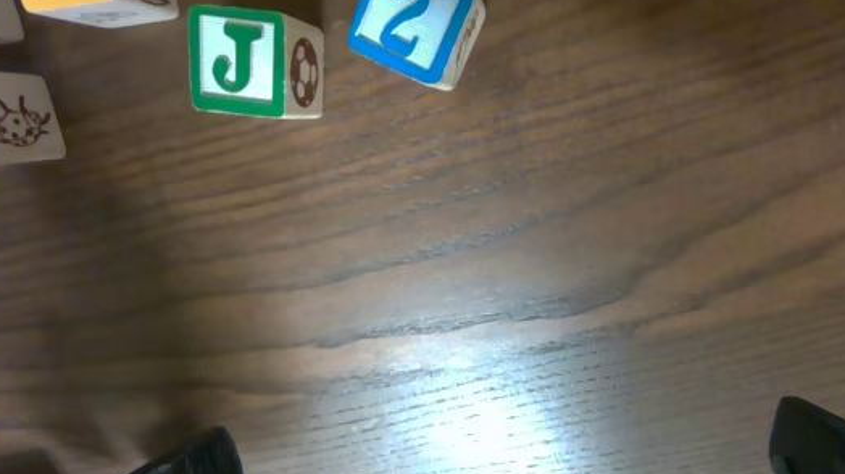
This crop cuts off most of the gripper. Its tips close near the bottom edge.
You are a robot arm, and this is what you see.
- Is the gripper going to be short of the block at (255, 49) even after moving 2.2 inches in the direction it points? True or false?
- true
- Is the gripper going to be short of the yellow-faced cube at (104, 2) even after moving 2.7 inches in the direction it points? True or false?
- true
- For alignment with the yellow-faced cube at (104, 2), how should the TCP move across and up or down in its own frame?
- left: 4.5 inches and up: 3.1 inches
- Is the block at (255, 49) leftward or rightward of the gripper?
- left
